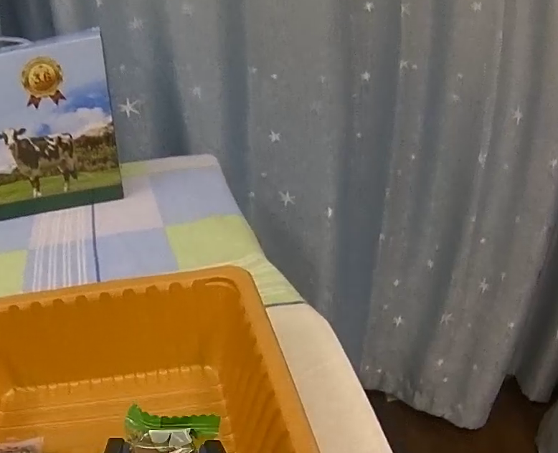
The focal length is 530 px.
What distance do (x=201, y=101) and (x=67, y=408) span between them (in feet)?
1.898

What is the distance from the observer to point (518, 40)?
901 millimetres

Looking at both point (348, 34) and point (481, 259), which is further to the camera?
point (481, 259)

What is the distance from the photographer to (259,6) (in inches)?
30.95

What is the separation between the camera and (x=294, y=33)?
815 millimetres

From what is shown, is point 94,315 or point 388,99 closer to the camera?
point 94,315

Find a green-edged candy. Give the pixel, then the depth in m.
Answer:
(165,444), 0.131 m

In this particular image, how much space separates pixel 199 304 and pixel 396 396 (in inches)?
43.02

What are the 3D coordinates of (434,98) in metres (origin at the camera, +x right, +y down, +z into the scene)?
(0.307, -0.252, 0.995)

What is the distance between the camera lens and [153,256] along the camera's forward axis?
0.515 meters

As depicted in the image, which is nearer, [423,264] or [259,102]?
[259,102]

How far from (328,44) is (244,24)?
13.3 centimetres

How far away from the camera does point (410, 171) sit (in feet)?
3.488

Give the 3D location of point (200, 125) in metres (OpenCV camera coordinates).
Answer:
(-0.117, -0.159, 0.827)

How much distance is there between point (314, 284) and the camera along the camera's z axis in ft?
3.360

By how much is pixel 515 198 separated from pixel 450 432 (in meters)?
0.630

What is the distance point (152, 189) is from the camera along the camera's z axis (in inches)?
26.11

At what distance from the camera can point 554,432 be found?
116.9 centimetres
